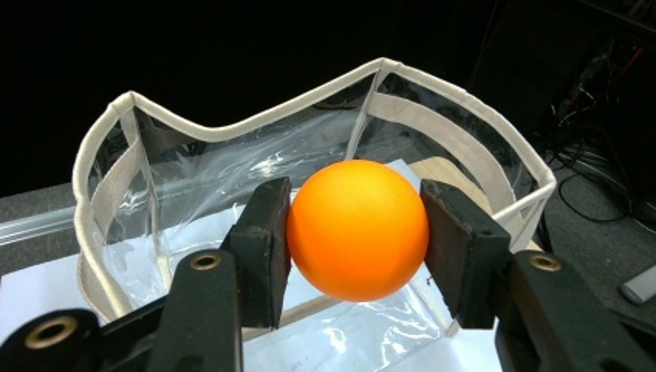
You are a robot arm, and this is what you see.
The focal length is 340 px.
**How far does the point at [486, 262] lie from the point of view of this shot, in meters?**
Roughly 0.071m.

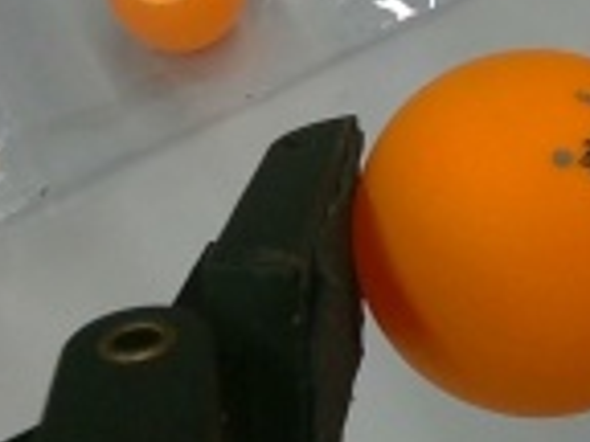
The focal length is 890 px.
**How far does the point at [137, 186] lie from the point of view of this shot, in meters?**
Roughly 0.269m.

